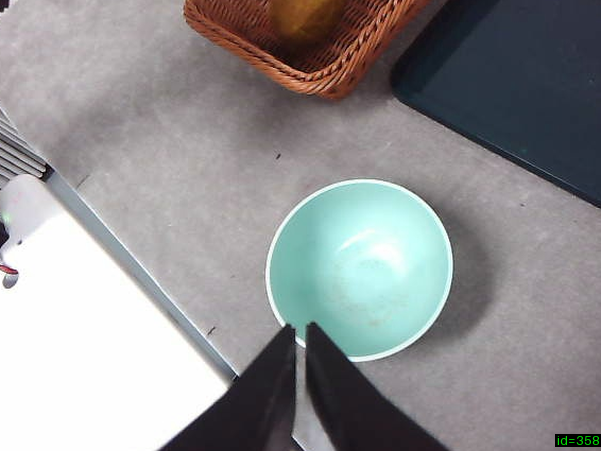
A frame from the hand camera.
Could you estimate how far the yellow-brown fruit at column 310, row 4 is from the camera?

Around 398 mm.

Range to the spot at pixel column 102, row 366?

It's 394 mm away.

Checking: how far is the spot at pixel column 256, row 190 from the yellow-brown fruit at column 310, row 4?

It's about 160 mm.

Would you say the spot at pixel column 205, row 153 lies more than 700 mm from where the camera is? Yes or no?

No

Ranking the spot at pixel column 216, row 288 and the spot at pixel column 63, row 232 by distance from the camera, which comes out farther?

The spot at pixel column 63, row 232 is deeper.

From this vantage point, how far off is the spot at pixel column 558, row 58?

Approximately 362 mm.

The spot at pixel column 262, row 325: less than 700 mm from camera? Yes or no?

Yes

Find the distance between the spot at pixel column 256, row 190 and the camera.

I'd say 411 mm.

